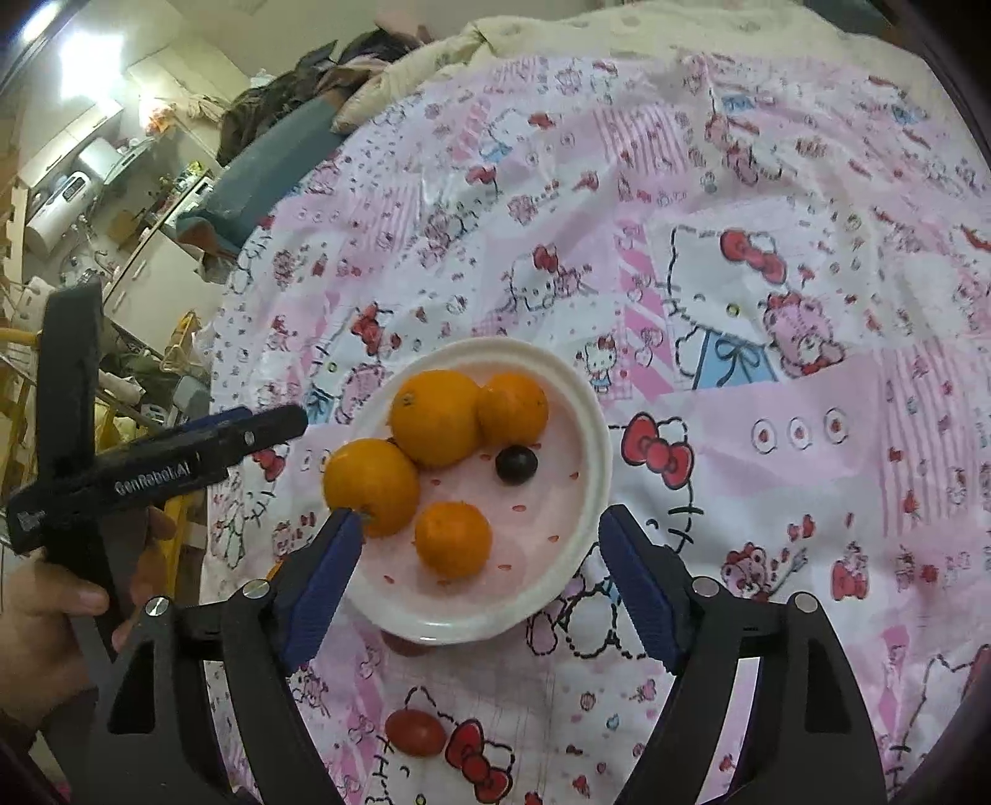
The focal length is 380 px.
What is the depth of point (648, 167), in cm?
26.8
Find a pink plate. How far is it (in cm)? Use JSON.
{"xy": [545, 521], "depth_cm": 20.7}
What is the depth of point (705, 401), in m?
0.18
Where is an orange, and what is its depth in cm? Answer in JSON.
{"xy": [452, 540], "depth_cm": 19.3}
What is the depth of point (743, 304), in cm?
19.1
